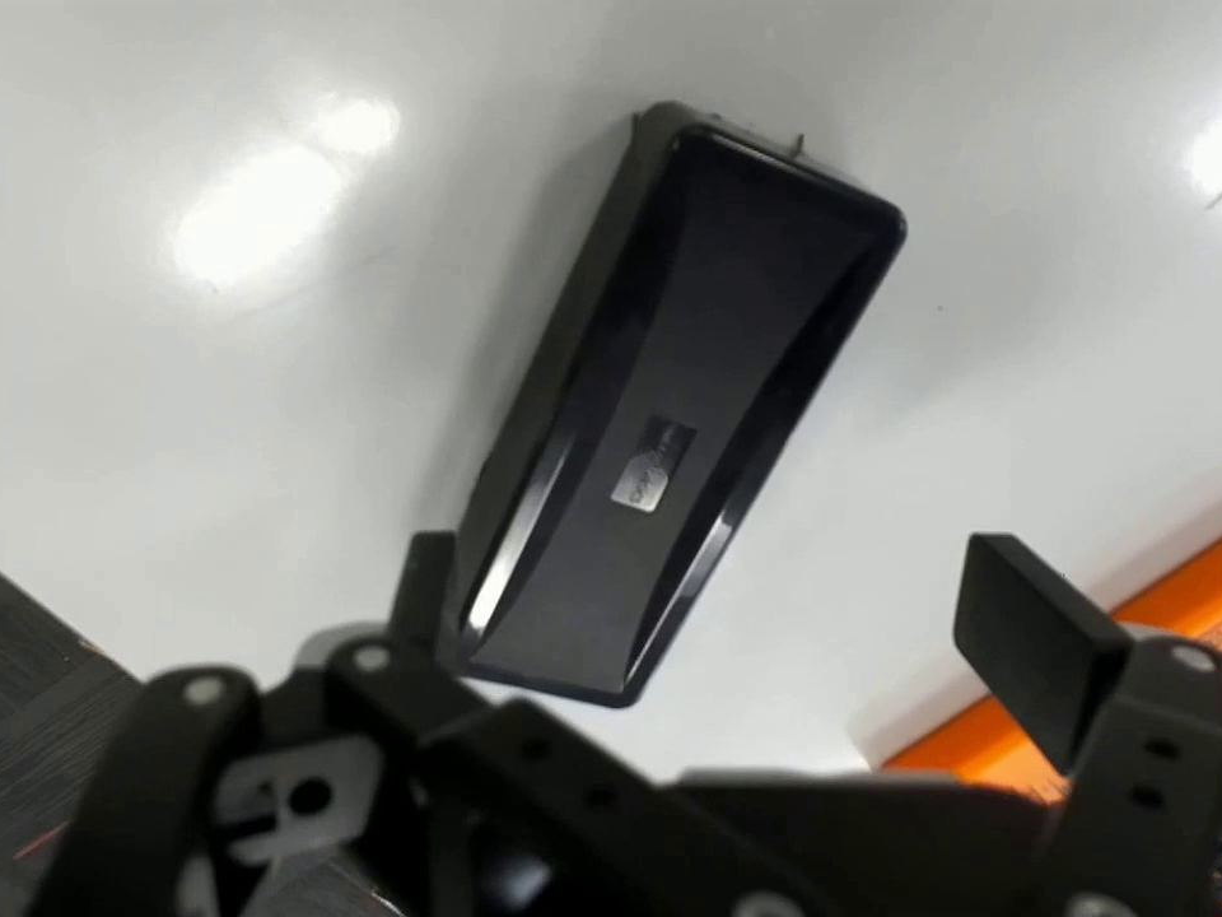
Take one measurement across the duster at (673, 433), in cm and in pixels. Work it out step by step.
True span ≈ 5.6 cm
Edge pixels: (527, 369), (768, 475)
Span in pixels = √((768 − 527)² + (475 − 369)²) = 263 px
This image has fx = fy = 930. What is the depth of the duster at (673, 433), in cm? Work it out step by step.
Depth = focal length × true span / span in pixels = 930 × 5.6 / 263 = 19.8 cm
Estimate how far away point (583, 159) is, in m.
0.184
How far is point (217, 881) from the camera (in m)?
0.091
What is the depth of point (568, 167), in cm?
18.5
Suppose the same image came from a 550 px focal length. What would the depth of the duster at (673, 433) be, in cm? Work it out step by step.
Depth = focal length × true span / span in pixels = 550 × 5.6 / 263 = 11.7 cm
